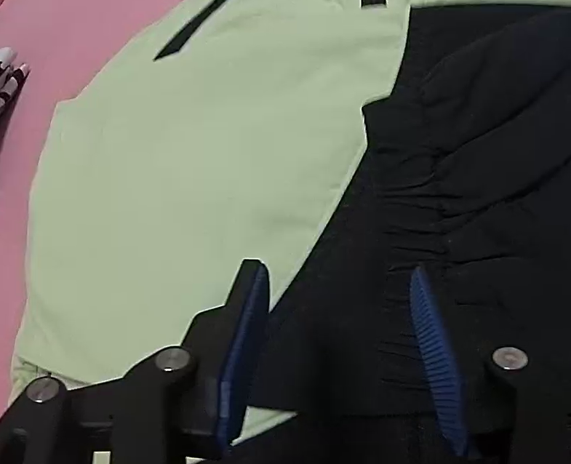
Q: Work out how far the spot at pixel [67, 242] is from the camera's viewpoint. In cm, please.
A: About 28.6 cm.
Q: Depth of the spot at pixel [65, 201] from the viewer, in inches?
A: About 11.9 in.
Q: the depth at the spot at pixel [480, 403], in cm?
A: About 7.0 cm.
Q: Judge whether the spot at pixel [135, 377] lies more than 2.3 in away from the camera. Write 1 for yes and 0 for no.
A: 1
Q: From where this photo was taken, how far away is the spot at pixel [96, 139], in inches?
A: About 12.0 in.
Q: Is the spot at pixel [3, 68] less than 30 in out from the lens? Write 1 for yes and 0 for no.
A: 1
